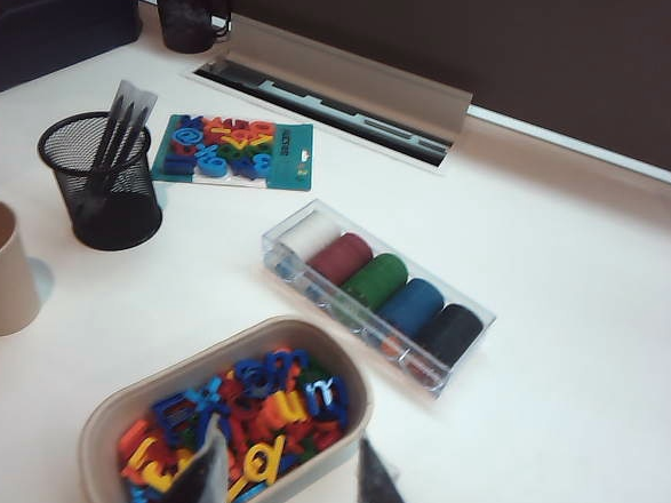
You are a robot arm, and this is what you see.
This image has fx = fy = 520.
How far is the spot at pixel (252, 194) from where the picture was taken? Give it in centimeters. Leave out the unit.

57.2

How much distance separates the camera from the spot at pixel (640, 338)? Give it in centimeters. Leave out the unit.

48.8

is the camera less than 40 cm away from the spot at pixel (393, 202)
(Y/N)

N.

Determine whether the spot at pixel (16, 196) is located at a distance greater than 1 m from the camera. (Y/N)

N.

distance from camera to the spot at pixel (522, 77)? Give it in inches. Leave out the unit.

25.6

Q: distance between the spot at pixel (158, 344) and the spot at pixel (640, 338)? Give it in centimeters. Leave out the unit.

43.5

